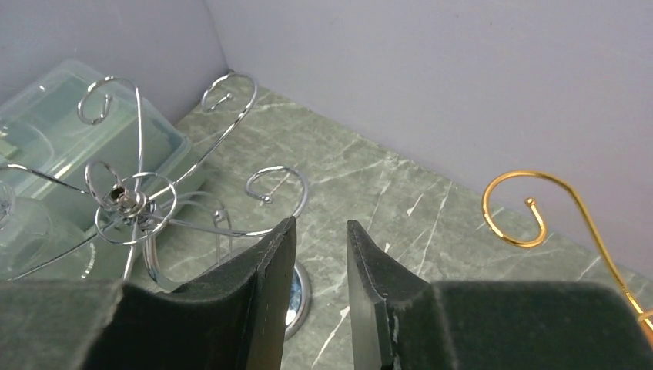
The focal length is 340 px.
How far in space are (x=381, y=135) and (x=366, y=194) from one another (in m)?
0.117

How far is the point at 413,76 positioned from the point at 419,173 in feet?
0.610

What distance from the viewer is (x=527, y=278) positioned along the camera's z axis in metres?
0.495

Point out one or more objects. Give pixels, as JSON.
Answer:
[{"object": "clear wine glass", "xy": [23, 231]}]

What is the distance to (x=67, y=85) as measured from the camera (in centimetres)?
47.1

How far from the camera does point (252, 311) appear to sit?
2.88 inches

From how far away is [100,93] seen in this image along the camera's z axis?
17.98 inches

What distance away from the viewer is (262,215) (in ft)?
1.905

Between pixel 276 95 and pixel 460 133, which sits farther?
pixel 276 95

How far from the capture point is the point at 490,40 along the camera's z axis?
368 mm

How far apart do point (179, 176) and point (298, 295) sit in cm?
27.0

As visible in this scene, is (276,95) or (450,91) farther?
(276,95)

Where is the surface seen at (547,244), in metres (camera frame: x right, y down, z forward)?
(0.336, 0.096, 0.517)

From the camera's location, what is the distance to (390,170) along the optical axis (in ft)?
1.984

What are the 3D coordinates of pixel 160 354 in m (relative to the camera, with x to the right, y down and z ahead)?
(-0.022, 0.022, 0.042)

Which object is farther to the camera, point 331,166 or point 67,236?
point 331,166

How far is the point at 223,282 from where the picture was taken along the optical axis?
3.06 inches

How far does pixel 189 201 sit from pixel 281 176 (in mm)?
168
